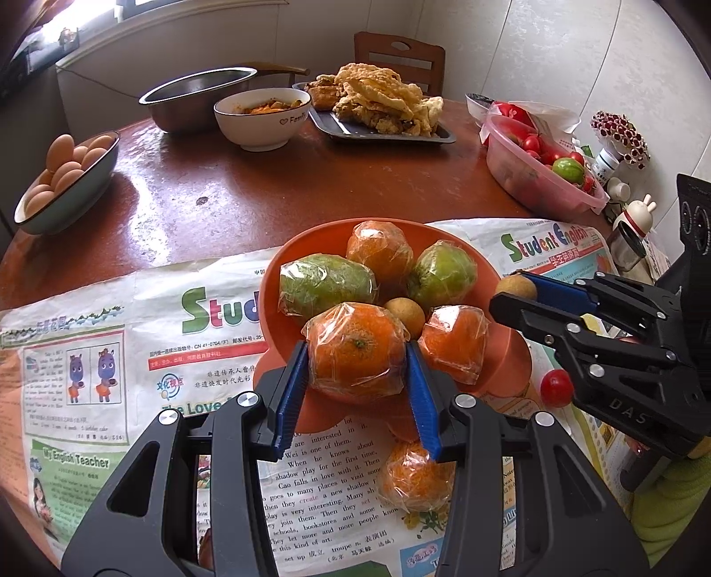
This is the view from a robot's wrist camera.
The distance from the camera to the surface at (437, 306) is 6.1 inches.
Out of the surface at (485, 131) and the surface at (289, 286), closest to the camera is the surface at (289, 286).
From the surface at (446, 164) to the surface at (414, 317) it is 10.2 inches.
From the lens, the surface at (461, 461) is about 2.4 inches away.
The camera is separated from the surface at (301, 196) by 9.3 inches.
